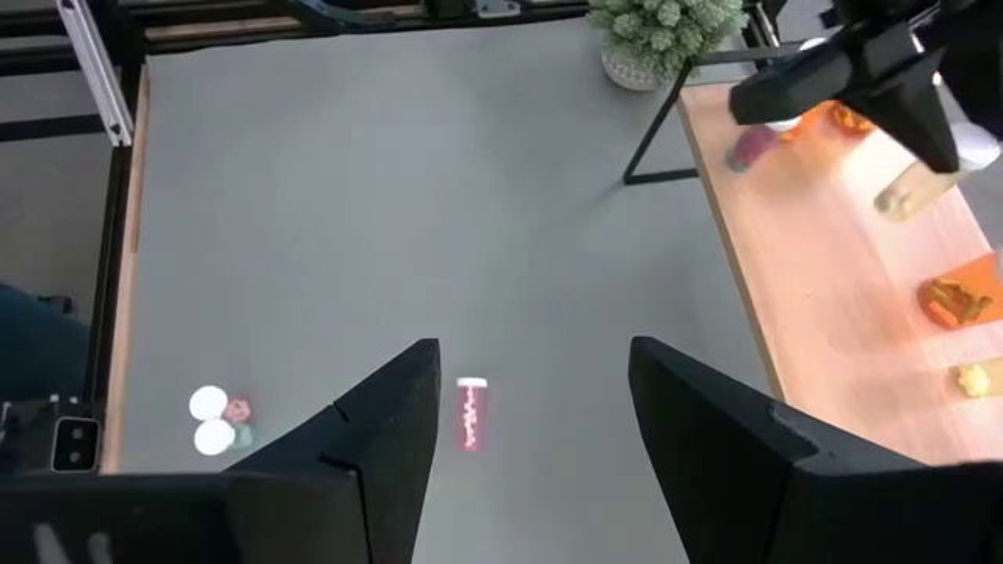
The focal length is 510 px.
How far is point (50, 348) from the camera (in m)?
0.462
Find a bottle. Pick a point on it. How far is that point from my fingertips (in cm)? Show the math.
Where the fingertips would meet: at (546, 367), depth: about 10.9 cm
Bottle: at (959, 296), depth: about 33.7 cm
Forward = object depth - fingertip depth = 33.7 - 10.9 = 22.8 cm
Right of the fingertips: about 29.9 cm
Down from the fingertips: about -0.7 cm
Total distance = sqrt(forward^2 + right^2 + down^2) = sqrt(22.8^2 + 29.9^2 + (-0.7)^2) = 37.6 cm
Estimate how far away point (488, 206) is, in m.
0.534
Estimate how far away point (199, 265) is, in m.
0.501
